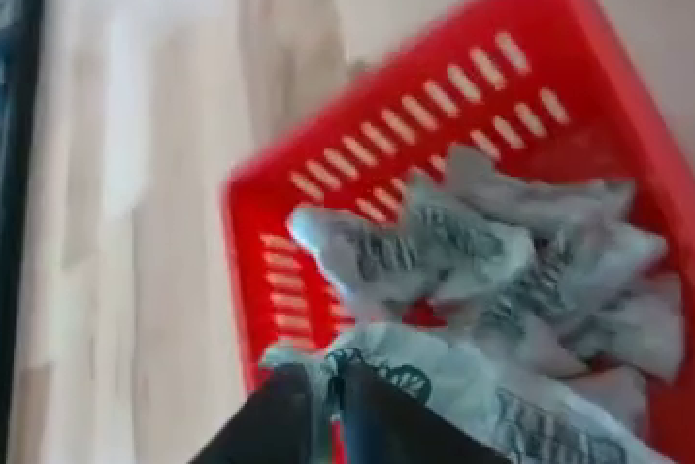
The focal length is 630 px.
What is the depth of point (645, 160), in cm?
12.9
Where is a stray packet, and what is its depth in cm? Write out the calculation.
Location: (536, 206)
Opposite edges: (445, 179), (625, 217)
Apparent span = √((625 − 445)² + (217 − 179)²) = 184 px
Physical span ≈ 4.8 cm
Depth = focal length × physical span / apparent span = 630 × 4.8 / 184 = 16.4 cm
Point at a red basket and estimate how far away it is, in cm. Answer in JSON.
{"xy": [515, 82], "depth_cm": 16.5}
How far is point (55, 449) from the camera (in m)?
0.34
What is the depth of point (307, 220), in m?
0.18
